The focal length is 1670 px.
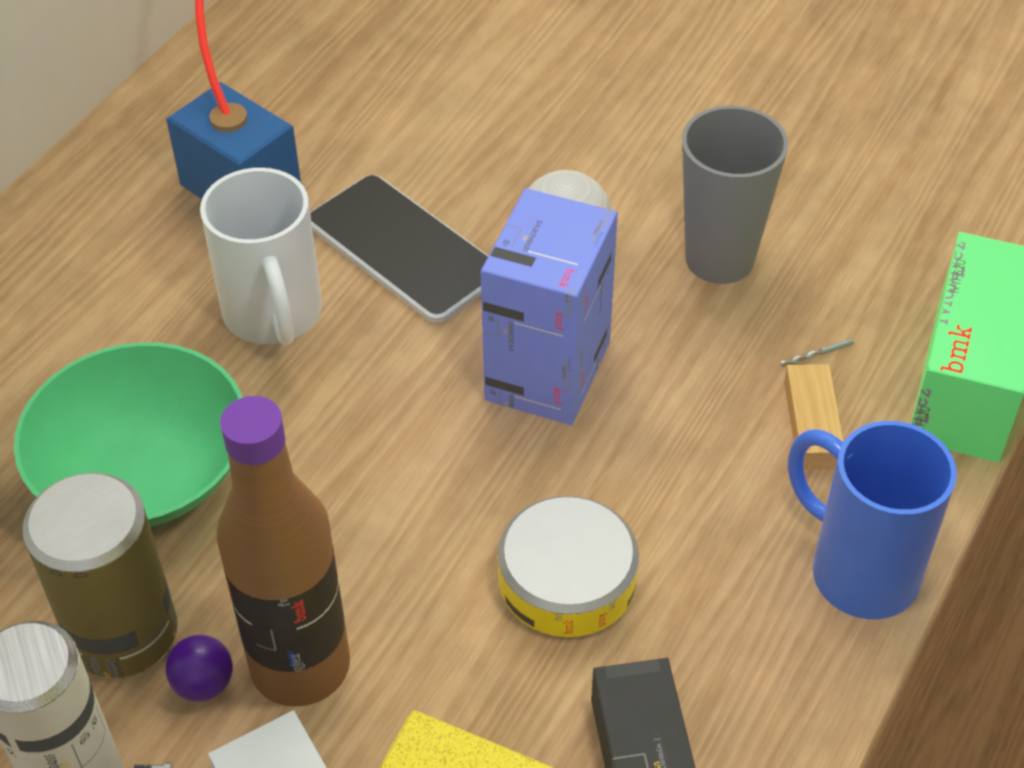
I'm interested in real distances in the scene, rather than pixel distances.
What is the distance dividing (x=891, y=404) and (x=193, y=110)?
21.10 inches

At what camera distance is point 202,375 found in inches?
42.85

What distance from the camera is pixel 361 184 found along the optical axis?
124.2cm

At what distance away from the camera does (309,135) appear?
1.290m

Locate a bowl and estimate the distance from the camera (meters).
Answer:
[131, 425], 1.101 meters

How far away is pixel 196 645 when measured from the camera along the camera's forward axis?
95.5cm

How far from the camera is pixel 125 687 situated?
98.1cm

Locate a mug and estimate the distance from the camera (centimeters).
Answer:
(866, 535), 94.8 centimeters

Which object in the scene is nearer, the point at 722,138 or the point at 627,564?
the point at 627,564

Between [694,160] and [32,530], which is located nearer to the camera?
[32,530]

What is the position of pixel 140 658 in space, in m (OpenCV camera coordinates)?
(-0.217, 0.160, 0.972)

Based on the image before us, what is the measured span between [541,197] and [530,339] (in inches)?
3.60

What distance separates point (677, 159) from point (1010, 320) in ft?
1.016

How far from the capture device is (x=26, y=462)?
1.038 metres

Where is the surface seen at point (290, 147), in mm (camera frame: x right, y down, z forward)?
(-160, -171, 1207)

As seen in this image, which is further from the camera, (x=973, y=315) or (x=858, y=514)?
(x=973, y=315)

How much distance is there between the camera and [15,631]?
85.0 cm

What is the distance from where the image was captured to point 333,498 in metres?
1.068

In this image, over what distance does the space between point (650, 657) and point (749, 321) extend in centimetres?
28.1
